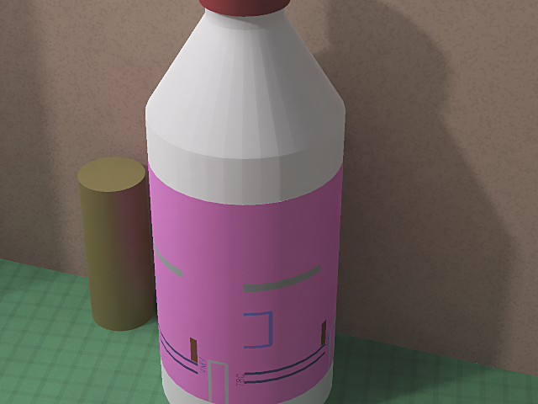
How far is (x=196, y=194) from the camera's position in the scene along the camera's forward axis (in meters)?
0.361

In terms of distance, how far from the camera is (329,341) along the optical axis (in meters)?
0.417

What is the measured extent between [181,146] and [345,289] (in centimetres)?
12.8

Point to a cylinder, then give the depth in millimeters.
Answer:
(117, 241), 443 millimeters

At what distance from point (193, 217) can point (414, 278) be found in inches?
4.48

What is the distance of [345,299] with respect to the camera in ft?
1.499

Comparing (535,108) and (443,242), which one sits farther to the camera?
(443,242)

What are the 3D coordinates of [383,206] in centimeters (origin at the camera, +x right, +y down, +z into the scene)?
(4.5, 0.2, 42.7)

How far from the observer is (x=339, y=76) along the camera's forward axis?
0.404 m

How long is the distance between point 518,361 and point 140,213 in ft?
0.540

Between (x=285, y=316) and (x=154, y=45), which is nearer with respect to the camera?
(x=285, y=316)

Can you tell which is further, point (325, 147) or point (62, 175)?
point (62, 175)

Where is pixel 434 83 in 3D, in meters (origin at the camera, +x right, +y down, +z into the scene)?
(0.059, -0.042, 0.393)

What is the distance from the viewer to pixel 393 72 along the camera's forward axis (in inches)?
15.57

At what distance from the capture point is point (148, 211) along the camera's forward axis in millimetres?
468

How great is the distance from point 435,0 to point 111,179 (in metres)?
0.148

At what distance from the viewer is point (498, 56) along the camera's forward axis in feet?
1.244

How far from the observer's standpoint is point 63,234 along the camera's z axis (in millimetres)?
491
